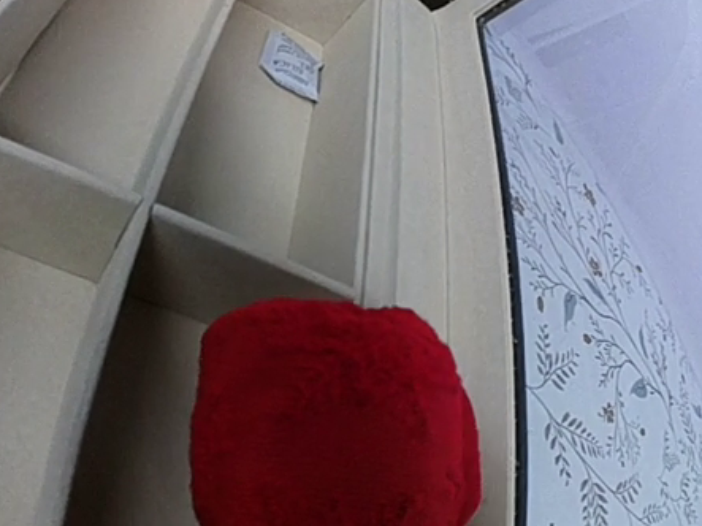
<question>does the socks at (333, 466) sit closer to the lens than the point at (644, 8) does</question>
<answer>Yes</answer>
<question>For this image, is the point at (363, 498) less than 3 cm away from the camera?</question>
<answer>No</answer>
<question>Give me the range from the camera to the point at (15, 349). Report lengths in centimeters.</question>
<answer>~12 cm</answer>
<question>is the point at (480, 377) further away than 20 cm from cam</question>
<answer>No</answer>
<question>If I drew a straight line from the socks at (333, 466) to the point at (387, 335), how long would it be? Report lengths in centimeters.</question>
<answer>~2 cm</answer>
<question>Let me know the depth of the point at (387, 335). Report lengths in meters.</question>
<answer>~0.08 m</answer>
